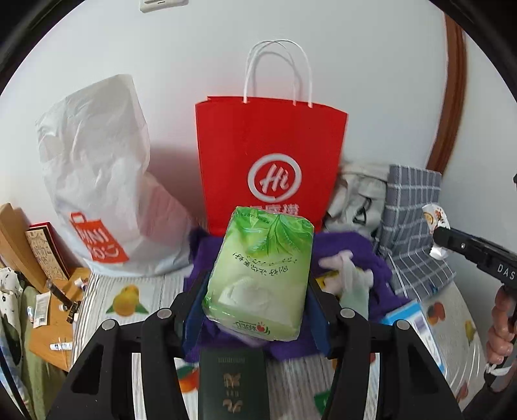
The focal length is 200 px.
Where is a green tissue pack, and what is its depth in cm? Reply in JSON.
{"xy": [260, 278], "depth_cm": 10.1}
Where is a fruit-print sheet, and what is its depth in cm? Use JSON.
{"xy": [136, 300], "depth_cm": 28.3}
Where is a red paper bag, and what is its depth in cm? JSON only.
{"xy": [271, 162], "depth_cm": 28.3}
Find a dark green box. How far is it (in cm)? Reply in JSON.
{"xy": [233, 384], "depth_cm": 16.4}
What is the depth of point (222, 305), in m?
0.09
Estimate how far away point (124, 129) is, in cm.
16.1
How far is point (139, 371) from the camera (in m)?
0.20
